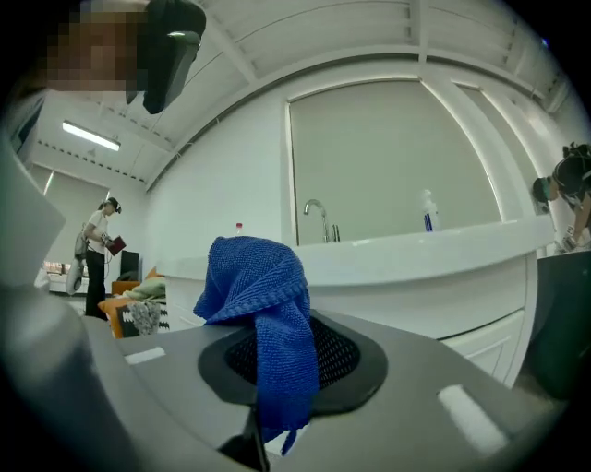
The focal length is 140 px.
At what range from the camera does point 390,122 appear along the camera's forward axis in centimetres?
75.6

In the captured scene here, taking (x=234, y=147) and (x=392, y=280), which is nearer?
(x=392, y=280)

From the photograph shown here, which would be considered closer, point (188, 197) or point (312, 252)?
point (312, 252)

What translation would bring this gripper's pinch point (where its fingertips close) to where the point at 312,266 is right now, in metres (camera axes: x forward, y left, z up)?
(0.054, -0.027, 0.020)

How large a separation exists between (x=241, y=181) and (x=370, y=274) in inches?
43.01

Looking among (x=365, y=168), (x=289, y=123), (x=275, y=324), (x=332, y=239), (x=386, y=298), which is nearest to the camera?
(x=275, y=324)

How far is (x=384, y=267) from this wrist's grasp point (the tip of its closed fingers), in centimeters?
10.6

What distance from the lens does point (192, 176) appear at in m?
1.379

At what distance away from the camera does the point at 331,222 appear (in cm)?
84.9

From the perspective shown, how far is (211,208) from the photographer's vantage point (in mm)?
1073

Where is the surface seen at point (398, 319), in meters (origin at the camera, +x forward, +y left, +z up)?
(0.143, -0.134, -0.105)

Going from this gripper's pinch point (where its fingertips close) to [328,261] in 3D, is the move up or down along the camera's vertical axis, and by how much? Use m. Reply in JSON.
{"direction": "up", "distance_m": 0.028}

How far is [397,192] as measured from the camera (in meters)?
0.708

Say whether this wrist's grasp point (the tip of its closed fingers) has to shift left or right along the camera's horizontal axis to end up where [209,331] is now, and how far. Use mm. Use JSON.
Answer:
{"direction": "left", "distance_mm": 40}

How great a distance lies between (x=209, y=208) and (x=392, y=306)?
52.64 inches

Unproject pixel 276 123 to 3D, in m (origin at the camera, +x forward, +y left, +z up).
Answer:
(0.974, 0.161, 0.976)

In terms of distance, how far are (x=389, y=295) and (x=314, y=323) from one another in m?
0.127

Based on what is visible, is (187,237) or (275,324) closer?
(275,324)

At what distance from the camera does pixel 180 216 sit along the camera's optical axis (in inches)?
52.23

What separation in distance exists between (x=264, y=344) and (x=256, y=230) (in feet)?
2.690

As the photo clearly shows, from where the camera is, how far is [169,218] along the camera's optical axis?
1485 millimetres

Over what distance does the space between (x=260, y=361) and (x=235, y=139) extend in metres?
1.643

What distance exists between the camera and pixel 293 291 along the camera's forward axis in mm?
78

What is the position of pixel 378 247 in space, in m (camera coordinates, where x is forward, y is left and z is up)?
(0.137, -0.089, -0.009)

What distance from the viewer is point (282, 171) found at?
2.870 ft

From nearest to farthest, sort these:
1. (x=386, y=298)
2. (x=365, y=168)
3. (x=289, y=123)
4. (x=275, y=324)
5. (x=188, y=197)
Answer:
(x=275, y=324) → (x=386, y=298) → (x=365, y=168) → (x=289, y=123) → (x=188, y=197)

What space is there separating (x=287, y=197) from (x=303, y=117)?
91.1cm
